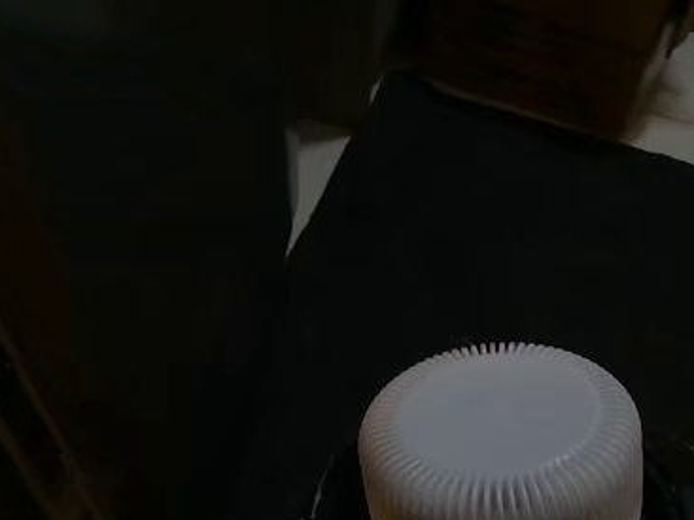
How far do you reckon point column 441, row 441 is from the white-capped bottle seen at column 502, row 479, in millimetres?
7
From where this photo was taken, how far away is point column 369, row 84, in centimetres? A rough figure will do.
104
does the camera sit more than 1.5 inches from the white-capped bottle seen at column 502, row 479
yep
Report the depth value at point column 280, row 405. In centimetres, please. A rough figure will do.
84
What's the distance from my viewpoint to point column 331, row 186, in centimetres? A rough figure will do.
103
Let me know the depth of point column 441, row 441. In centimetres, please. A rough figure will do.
7
